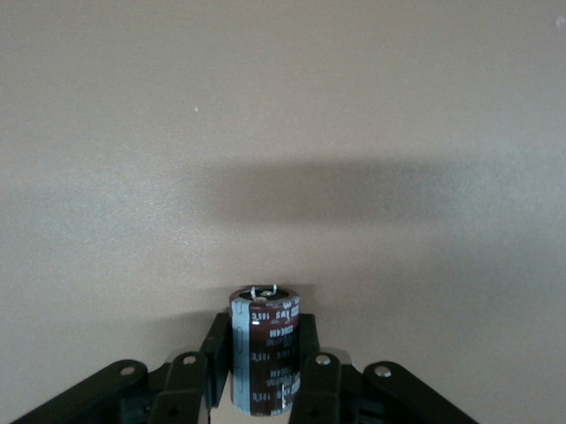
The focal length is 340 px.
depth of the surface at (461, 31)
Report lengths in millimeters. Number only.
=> 161
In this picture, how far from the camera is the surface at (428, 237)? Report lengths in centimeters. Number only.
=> 16
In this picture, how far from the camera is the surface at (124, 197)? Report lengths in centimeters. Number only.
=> 16
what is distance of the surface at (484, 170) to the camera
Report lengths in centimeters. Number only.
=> 16
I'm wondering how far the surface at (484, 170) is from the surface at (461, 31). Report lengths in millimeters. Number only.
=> 67
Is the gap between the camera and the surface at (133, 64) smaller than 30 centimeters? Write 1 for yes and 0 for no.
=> 1
